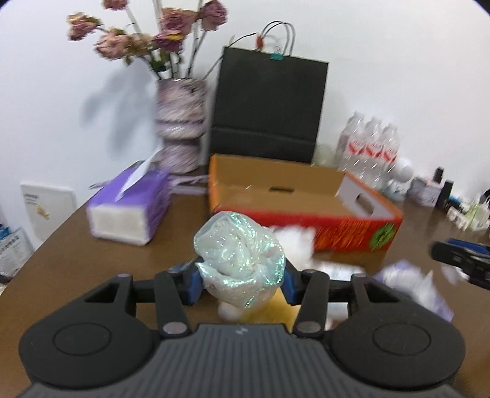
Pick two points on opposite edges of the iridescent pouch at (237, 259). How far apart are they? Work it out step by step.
Actual size ~ 5.1 cm
Opposite edges: (207, 290), (269, 229)
Size in the image = sqrt((269 - 207)**2 + (290 - 229)**2) = 87 px
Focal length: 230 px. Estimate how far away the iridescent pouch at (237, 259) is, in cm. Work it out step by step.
Distance from the camera = focal length * actual size / size in the image = 230 * 5.1 / 87 = 13.5 cm
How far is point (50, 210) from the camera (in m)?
0.79
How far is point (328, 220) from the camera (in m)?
0.31
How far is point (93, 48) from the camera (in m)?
0.50
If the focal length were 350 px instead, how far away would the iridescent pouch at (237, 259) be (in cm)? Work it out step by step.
Distance from the camera = focal length * actual size / size in the image = 350 * 5.1 / 87 = 20.5 cm
